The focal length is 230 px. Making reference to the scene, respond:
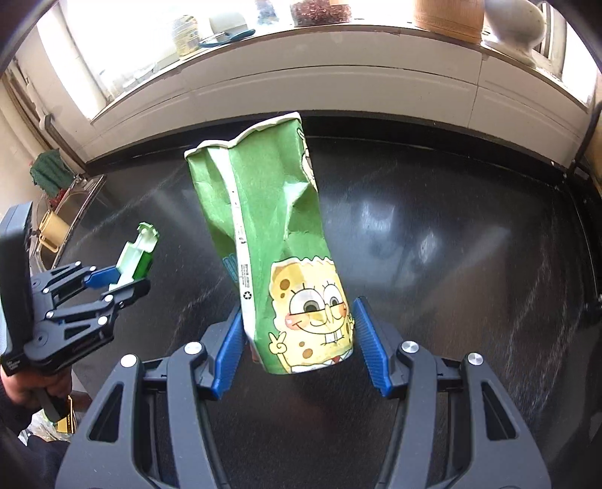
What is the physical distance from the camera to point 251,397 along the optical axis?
0.17m

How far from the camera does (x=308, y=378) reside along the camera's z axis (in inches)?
6.99

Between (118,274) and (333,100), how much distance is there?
343mm

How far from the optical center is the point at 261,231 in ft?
0.34

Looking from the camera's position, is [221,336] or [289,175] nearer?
[221,336]

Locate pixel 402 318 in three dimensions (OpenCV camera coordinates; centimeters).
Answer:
(8.9, 6.4, 18.7)

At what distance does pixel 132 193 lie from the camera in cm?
38.1

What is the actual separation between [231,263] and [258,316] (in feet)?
0.11

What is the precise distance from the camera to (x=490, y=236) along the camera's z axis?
20.2 cm

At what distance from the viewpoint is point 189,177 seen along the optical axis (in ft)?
1.14

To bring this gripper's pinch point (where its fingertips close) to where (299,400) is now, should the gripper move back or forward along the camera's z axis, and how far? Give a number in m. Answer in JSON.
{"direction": "forward", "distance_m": 0.039}

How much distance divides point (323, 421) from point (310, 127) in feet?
1.20

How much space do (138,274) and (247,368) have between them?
135 mm

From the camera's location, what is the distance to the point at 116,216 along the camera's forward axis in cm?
35.9

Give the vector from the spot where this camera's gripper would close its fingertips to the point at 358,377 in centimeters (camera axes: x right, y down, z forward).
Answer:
(4.6, 7.4, 4.1)

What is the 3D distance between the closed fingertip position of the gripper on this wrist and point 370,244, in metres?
0.13

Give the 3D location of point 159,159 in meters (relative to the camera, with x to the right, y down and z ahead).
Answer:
(-0.321, -0.196, 0.420)

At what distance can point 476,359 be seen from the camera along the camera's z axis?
5.8 centimetres

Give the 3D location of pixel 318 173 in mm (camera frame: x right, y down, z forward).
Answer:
(20, -94, 289)

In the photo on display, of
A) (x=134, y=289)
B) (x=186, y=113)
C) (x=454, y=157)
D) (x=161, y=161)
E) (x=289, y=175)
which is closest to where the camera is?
(x=289, y=175)

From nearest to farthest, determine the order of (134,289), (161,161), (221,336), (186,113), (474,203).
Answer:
(221,336)
(134,289)
(474,203)
(186,113)
(161,161)

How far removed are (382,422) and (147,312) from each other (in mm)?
287

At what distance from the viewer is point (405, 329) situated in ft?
0.60

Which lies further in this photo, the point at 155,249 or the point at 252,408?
the point at 155,249

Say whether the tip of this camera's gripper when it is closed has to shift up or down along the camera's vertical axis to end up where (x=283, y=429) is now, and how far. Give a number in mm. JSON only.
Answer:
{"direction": "down", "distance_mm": 124}

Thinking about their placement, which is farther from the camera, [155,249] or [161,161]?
[161,161]

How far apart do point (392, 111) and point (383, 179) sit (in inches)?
4.35
